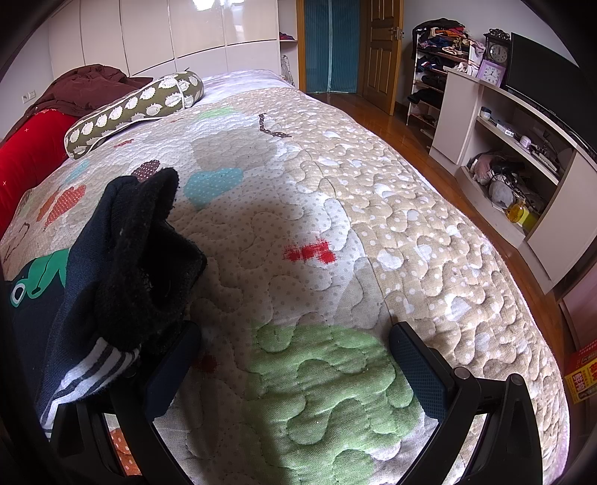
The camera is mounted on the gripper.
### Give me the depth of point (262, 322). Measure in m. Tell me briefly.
Measured from the camera, point (262, 322) is 0.105m away.

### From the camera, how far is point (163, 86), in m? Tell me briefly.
Point (163, 86) is at a depth of 0.340m.

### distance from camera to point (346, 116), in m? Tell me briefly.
Looking through the camera, point (346, 116) is about 0.255m away.

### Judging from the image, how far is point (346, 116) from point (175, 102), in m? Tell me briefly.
The straight-line distance between point (346, 116) and point (175, 102) is 0.400m.

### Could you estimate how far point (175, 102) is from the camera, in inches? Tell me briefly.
Measured from the camera, point (175, 102) is 15.0in away.

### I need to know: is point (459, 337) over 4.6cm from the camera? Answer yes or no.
yes

